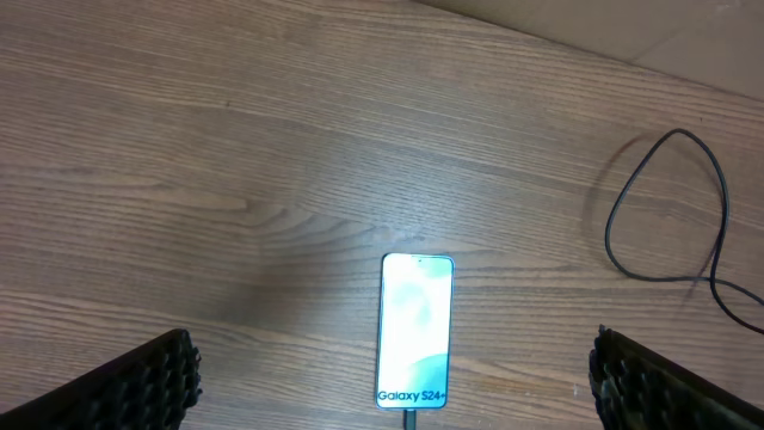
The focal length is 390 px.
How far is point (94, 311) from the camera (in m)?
0.361
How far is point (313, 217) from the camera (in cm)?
39.8
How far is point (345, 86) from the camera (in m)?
0.411
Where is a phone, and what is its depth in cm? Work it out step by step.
Location: (418, 275)
Edges: (380, 330), (449, 334)
Size in pixels = sqrt((449 - 380)^2 + (334 - 330)^2) = 69 px
Actual size: about 7.3 cm
Distance = focal length * actual size / size in pixels = 390 * 7.3 / 69 = 41.3 cm
